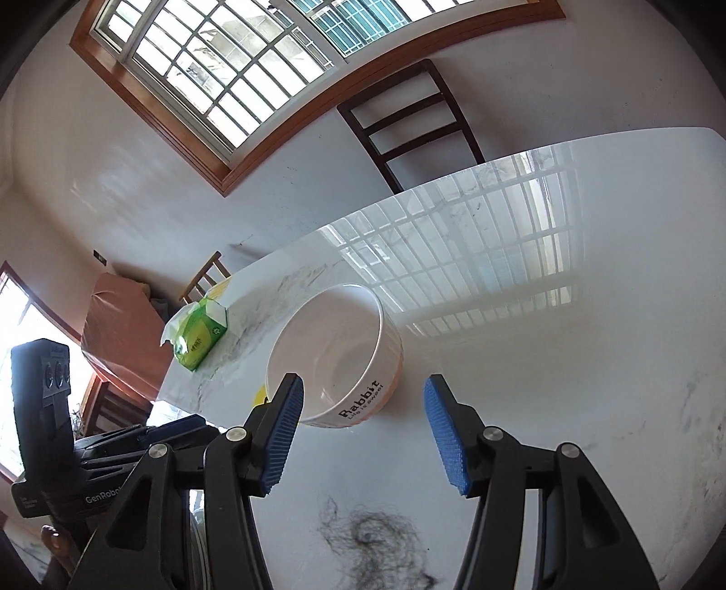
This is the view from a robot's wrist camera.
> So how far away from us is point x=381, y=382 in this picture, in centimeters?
Roughly 16.8 cm.
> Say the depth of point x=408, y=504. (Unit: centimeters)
About 14.9 cm from the camera.
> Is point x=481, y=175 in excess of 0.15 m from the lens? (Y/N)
Y.
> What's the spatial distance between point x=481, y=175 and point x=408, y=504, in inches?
14.0 in or so.
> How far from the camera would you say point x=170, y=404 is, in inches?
It's about 19.6 in away.
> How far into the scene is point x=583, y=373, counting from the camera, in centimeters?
The depth is 12.9 cm.
